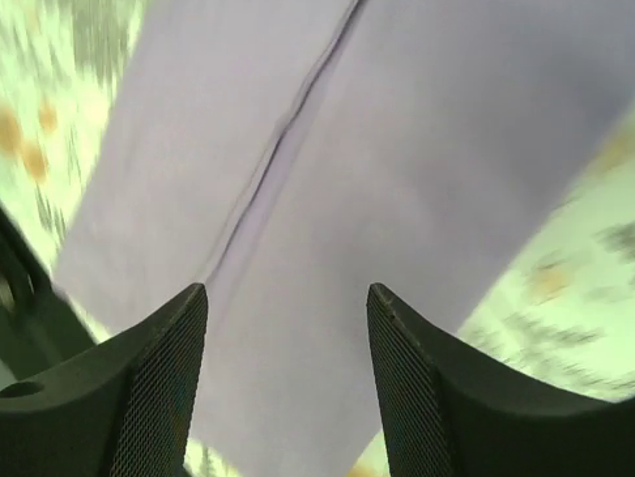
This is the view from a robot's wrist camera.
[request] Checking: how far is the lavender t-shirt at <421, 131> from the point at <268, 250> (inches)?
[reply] approximately 4.3 inches
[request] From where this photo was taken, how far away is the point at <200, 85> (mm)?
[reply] approximately 283 millimeters
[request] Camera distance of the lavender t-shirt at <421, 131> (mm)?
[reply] approximately 223 millimeters
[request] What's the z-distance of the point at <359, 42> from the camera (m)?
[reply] approximately 0.228 meters
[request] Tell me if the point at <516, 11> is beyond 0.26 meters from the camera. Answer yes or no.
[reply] no
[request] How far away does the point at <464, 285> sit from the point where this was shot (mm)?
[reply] approximately 232 millimeters
